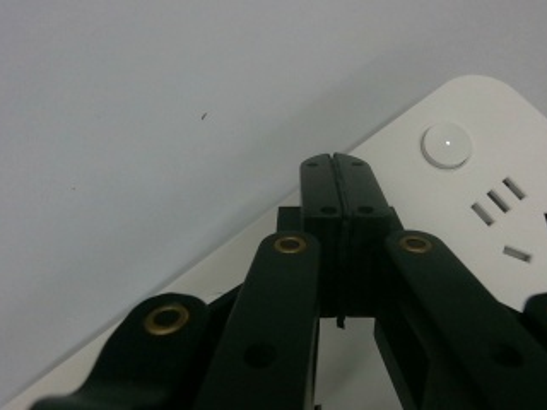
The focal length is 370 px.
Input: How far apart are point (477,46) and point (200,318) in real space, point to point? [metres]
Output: 0.160 m
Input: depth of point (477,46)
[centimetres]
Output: 15.2 cm
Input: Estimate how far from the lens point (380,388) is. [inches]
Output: 3.7 in
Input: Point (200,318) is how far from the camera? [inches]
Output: 2.4 in
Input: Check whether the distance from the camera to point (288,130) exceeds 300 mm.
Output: no
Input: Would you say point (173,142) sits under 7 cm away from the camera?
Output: no
